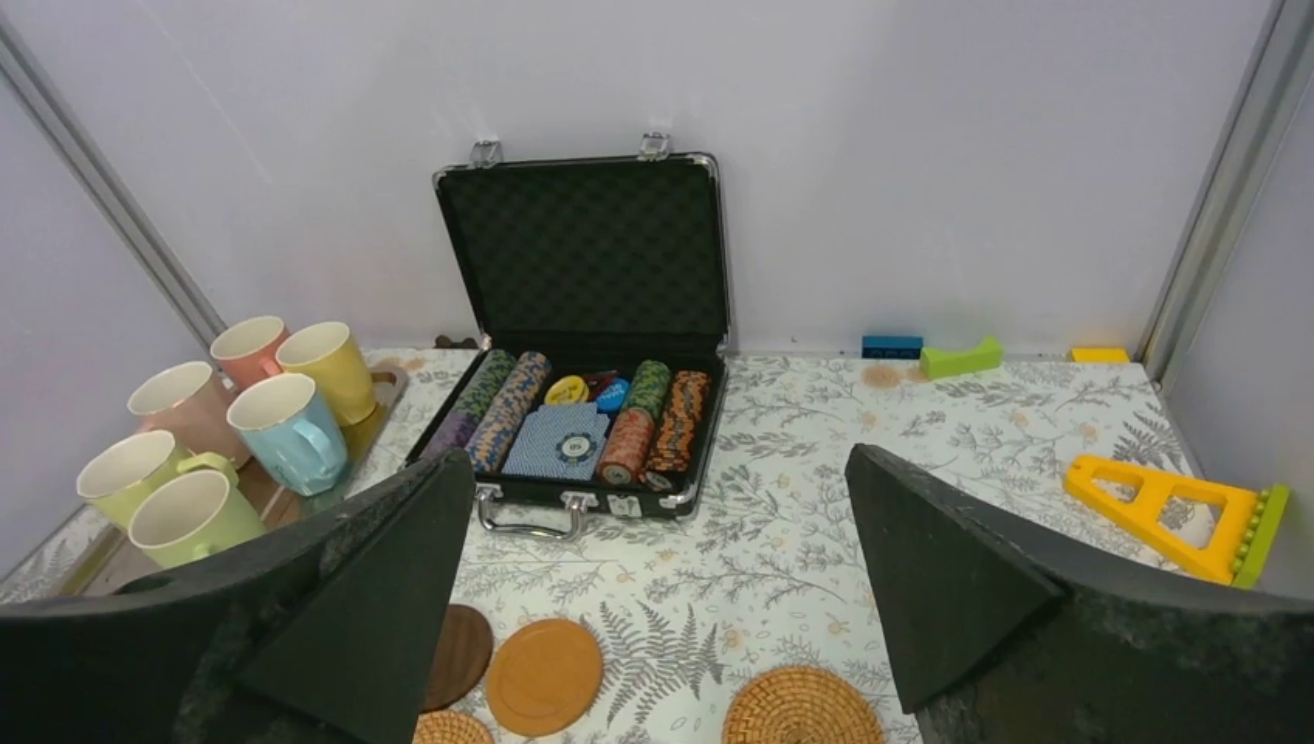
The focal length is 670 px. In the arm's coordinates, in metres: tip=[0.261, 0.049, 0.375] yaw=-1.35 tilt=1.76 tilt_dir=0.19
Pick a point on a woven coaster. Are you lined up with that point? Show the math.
Woven coaster: at (795, 706)
Spot straight below the gripper: below the image
Error right in the image: about 0.030 m
Error up in the image: about 0.110 m
Image right, in the arm's axes = (cos(yaw), sin(yaw)) = (cos(-1.35), sin(-1.35)) = (0.219, -0.976)
Image up, in the arm's axes = (-sin(yaw), cos(yaw)) = (0.976, 0.219)
Move = error right * image right + error up * image up = 0.030 * (0.219, -0.976) + 0.110 * (0.976, 0.219) = (0.114, -0.005) m
Target = tip + move = (0.261, 0.049) + (0.114, -0.005) = (0.375, 0.044) m
Distance to move = sqrt(0.114^2 + (-0.005)^2) = 0.114 m
Lined up (within 0.02 m)? 0.114 >= 0.02, so no
